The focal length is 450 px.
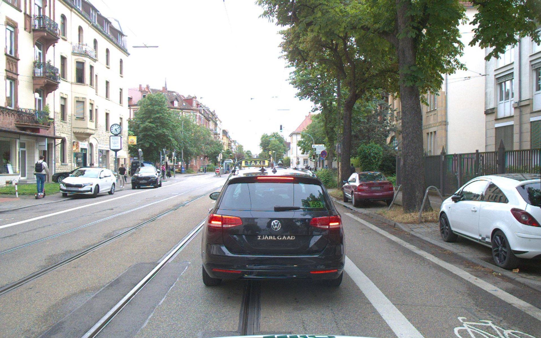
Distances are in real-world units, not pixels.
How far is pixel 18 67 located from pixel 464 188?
32521mm

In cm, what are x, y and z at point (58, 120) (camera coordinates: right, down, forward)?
(-1840, -367, 3861)

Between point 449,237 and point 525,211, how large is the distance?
289 cm

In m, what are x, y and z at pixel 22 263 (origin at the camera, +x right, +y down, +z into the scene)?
(-4.05, 1.48, 7.29)

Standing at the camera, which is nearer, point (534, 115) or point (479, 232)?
point (479, 232)

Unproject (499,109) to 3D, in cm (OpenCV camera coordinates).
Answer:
(1411, -341, 2858)

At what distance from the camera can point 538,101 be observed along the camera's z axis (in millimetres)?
24555

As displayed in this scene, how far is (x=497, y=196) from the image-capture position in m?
7.93

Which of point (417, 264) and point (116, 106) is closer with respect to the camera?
point (417, 264)

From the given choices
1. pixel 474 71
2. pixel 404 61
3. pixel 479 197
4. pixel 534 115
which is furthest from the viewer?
pixel 474 71

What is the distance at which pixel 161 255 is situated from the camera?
7938 mm

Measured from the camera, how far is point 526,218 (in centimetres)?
710

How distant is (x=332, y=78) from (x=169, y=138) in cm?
5162

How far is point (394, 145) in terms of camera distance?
44431 mm

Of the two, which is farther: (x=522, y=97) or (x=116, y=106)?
(x=116, y=106)

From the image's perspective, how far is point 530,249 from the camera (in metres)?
7.04

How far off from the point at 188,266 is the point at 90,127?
39.5 meters

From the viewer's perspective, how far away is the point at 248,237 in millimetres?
4970

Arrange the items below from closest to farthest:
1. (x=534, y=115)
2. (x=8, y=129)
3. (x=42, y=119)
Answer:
(x=534, y=115)
(x=8, y=129)
(x=42, y=119)

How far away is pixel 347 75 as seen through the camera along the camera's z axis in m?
25.2

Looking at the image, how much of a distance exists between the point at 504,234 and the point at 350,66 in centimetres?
1730

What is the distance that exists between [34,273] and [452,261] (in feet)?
22.1

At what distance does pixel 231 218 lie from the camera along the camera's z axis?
198 inches
